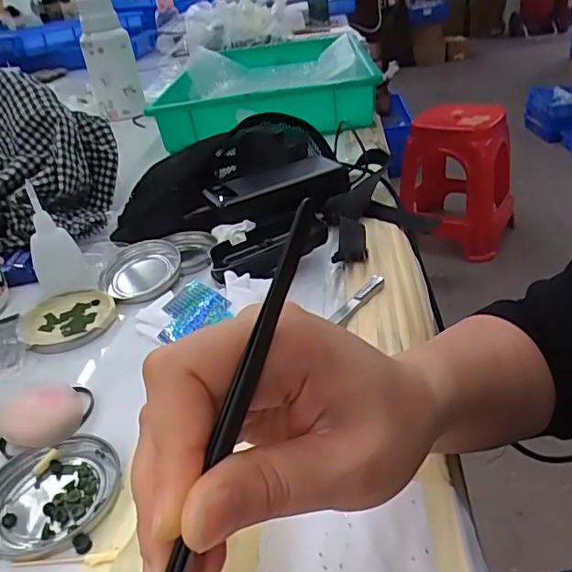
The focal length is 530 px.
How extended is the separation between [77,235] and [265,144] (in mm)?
242

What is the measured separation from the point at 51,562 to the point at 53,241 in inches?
11.89

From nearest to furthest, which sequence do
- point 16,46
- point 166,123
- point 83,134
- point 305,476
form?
point 305,476, point 83,134, point 166,123, point 16,46

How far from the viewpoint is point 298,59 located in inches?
48.62

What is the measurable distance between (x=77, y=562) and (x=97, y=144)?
1.664 ft

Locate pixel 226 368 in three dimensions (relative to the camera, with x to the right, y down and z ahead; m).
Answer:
(-0.016, 0.022, 0.144)

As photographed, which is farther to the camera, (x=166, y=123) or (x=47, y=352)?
(x=166, y=123)

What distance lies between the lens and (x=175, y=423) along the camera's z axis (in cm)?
13.7

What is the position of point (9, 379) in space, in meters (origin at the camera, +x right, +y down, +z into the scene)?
(-0.210, 0.072, 0.406)

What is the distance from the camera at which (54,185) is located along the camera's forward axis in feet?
1.904

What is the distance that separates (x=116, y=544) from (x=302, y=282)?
0.266 m

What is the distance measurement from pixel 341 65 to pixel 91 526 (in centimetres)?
98.3

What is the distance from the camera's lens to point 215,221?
561 mm

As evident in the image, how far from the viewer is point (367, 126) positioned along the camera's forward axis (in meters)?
0.864

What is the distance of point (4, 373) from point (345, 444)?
0.345 metres

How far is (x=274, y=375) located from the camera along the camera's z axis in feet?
0.508

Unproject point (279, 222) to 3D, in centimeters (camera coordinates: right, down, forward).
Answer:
(-0.7, -6.2, 51.6)

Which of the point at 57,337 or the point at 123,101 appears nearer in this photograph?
the point at 57,337

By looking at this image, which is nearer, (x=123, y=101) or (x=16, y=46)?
(x=123, y=101)

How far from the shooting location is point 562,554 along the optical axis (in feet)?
3.342

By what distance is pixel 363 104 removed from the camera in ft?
2.696

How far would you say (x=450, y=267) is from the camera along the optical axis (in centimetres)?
190.8

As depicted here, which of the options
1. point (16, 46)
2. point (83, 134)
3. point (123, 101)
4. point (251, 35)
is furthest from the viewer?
point (16, 46)
